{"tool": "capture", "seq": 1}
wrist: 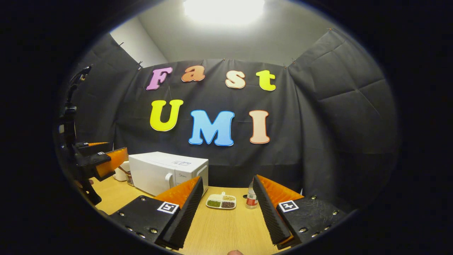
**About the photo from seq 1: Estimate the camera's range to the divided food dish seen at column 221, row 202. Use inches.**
19.3

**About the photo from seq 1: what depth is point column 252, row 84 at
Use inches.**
38.4

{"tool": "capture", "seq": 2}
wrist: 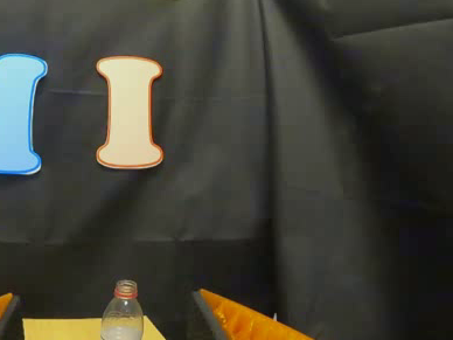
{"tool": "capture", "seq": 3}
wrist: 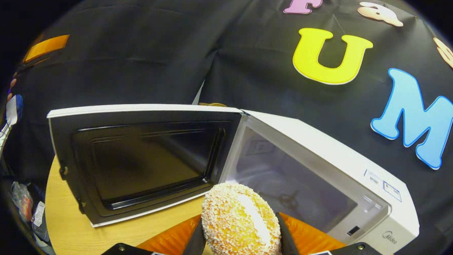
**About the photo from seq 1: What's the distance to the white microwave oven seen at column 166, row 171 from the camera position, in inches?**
16.4

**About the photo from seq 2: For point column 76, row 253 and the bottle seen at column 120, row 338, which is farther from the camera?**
point column 76, row 253

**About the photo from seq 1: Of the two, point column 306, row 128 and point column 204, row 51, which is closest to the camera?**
point column 306, row 128

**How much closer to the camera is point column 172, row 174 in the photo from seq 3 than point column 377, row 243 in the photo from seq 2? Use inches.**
17.9

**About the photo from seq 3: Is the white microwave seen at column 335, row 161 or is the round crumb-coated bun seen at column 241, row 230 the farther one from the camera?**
white microwave

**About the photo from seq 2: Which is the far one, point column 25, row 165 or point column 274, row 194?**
point column 274, row 194

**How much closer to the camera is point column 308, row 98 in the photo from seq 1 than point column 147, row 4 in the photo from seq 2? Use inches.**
6.6

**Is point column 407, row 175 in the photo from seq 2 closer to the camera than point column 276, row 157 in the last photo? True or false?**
false

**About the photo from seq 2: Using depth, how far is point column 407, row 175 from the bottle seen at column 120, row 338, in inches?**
23.9

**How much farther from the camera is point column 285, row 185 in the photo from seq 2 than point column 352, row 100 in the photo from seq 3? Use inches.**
17.8

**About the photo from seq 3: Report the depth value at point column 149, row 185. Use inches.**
9.9

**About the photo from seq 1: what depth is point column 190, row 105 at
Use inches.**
35.8

